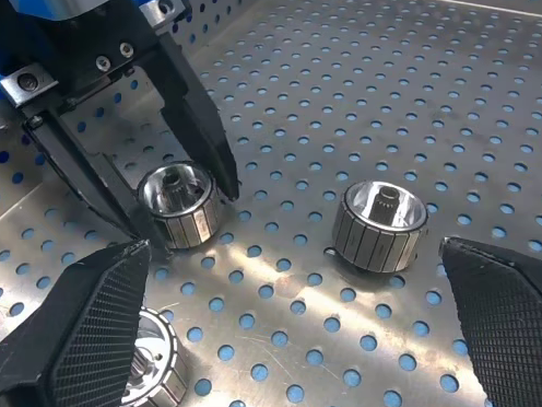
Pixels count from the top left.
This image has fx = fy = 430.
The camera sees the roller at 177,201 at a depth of 20.8 cm.
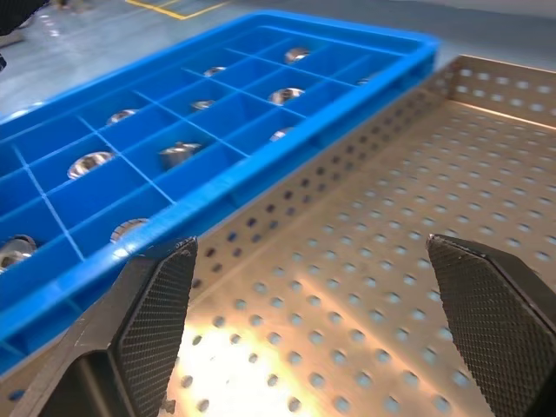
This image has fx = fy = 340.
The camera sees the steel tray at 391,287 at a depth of 21.6 cm.
